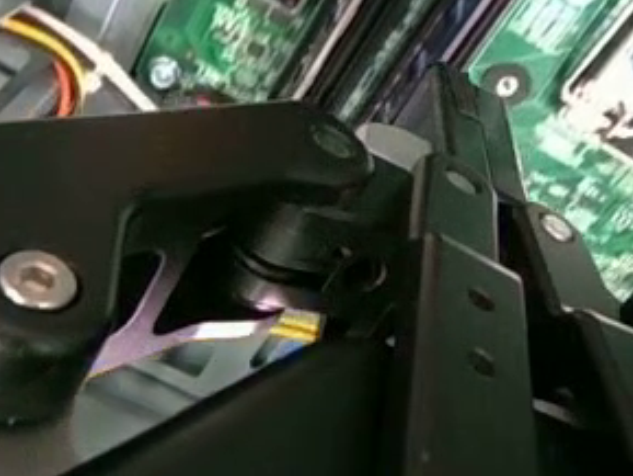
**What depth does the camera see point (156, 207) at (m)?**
Roughly 0.094 metres

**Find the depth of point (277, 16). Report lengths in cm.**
Roughly 20.7 centimetres

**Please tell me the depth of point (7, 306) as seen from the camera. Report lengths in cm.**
Roughly 7.3 centimetres

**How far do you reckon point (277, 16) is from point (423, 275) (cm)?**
Roughly 12.8 centimetres

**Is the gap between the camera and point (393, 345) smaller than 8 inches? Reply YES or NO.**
YES

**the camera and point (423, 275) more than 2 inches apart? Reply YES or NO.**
YES

